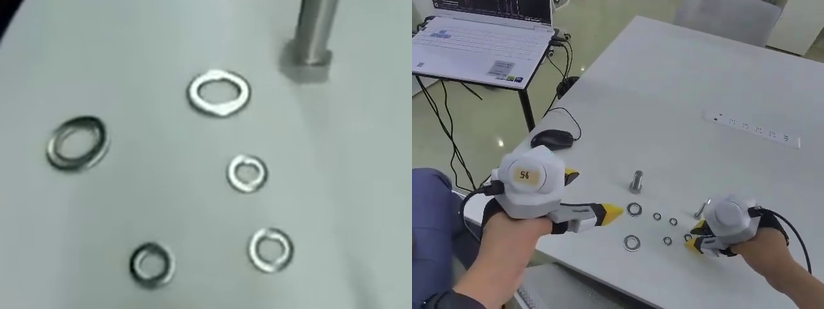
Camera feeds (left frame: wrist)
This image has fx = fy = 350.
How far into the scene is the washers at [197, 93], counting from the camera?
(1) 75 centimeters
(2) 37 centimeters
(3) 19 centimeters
(3)
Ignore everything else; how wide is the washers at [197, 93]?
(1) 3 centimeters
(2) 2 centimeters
(1)
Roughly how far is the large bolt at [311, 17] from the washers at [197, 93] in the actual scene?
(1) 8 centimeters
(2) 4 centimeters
(1)
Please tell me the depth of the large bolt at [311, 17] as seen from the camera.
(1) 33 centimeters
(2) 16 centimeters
(2)
